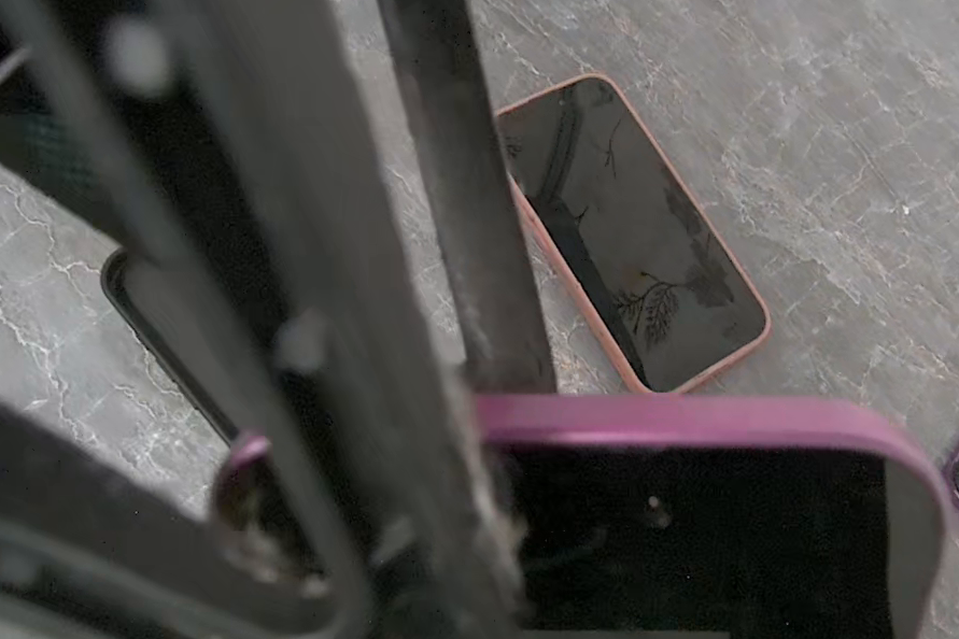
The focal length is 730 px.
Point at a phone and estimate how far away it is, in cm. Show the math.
Pixel: (665, 295)
Opposite edges: (532, 97), (715, 373)
Size in the image = √((715 - 532)² + (373 - 97)²) = 331 px
Actual size ≈ 15.0 cm
Distance from the camera = focal length × actual size / size in the image = 730 × 15.0 / 331 = 33.1 cm
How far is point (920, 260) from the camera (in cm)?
36.8
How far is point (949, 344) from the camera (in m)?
0.354
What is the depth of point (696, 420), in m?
0.070
